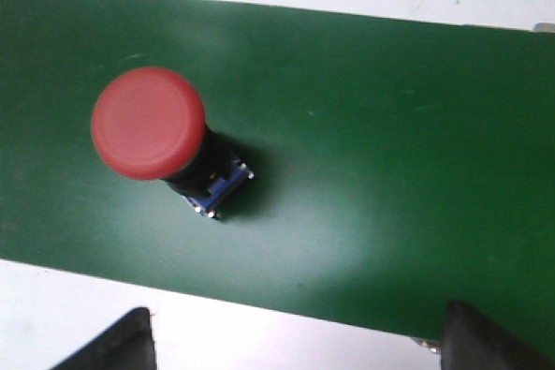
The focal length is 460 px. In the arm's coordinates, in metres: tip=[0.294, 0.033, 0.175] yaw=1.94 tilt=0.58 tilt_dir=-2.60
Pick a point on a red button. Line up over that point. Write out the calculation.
Red button: pixel (148, 119)
Spot straight below the gripper: (331, 329)
Offset right in the image ~ -0.047 m
Offset up in the image ~ 0.064 m
Image right, in the arm's axes = (cos(yaw), sin(yaw)) = (cos(1.94), sin(1.94)) = (-0.361, 0.933)
Image up, in the arm's axes = (-sin(yaw), cos(yaw)) = (-0.933, -0.361)
Move = offset right * image right + offset up * image up = -0.047 * (-0.361, 0.933) + 0.064 * (-0.933, -0.361) = (-0.043, -0.067) m
New position = tip + move = (0.294, 0.033) + (-0.043, -0.067) = (0.251, -0.034) m
Distance to move = sqrt((-0.043)**2 + (-0.067)**2) = 0.080 m
Lined up to begin with (within 0.02 m)? 0.080 >= 0.02, so no
